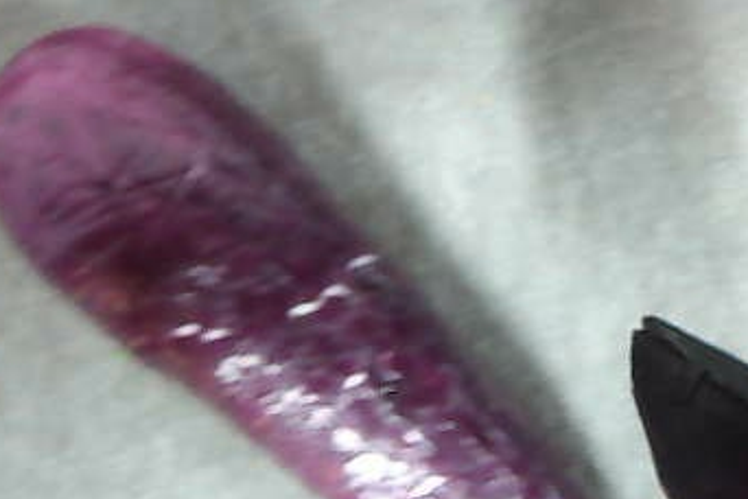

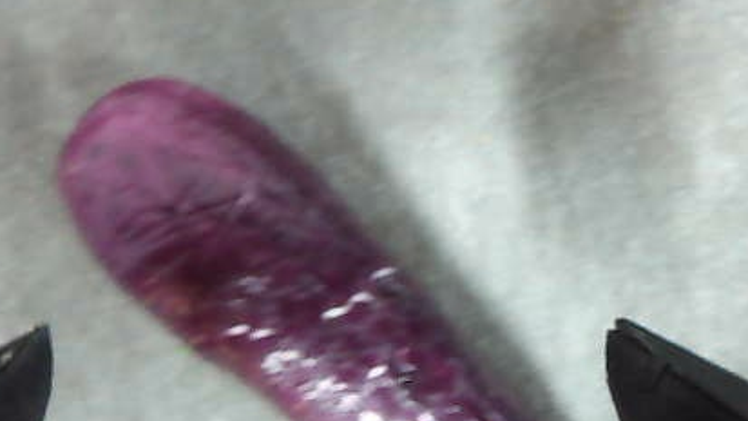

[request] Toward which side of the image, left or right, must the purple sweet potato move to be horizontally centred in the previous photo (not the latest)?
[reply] right
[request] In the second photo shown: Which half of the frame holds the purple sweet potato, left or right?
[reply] left
